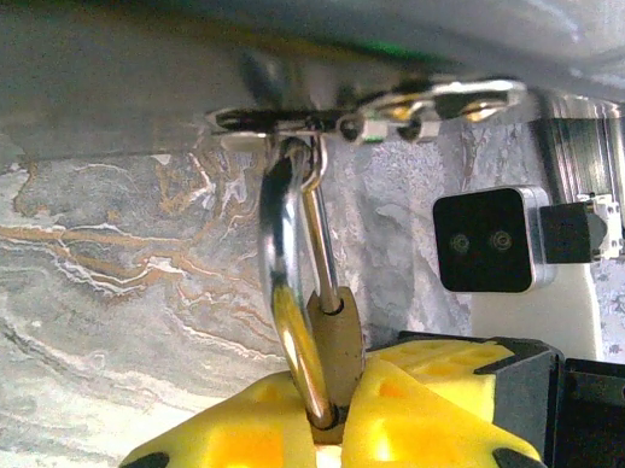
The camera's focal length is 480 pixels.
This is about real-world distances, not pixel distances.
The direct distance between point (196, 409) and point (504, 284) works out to 12 centimeters.
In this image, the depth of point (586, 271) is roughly 18 centimeters.
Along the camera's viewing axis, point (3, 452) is 10 centimeters out.
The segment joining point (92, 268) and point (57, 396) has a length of 3 centimeters.
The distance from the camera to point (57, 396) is 11 centimeters.
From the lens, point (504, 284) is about 18 centimeters away.
